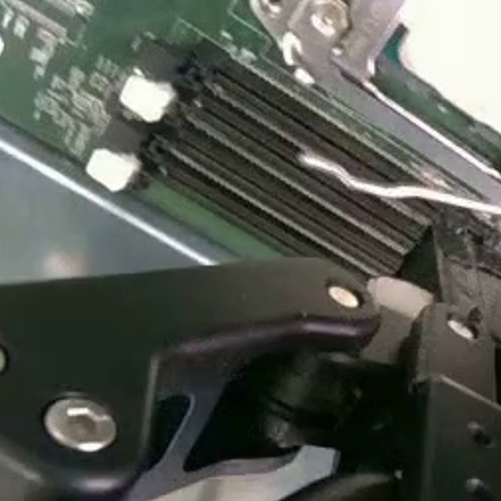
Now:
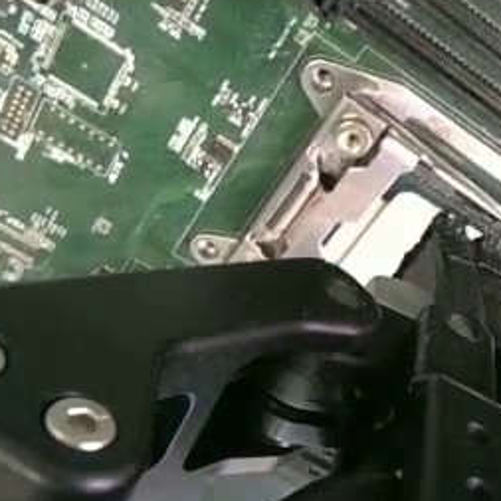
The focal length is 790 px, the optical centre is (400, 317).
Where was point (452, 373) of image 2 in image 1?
on the gripper
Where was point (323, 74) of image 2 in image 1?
out of view
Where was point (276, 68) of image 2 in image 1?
out of view
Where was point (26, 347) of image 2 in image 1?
on the gripper
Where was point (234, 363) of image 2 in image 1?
on the gripper
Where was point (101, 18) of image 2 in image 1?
out of view
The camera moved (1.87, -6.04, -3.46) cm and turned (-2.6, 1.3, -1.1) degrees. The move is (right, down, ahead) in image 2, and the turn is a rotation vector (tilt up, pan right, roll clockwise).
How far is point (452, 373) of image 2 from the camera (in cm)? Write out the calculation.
Same point in image 1: it moves with the camera, so can't triangulate
Depth by eye ≈ 10.8 cm
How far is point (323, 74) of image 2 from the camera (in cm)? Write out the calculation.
Same point in image 1: out of view, so can't triangulate
Depth by eye ≈ 17.6 cm
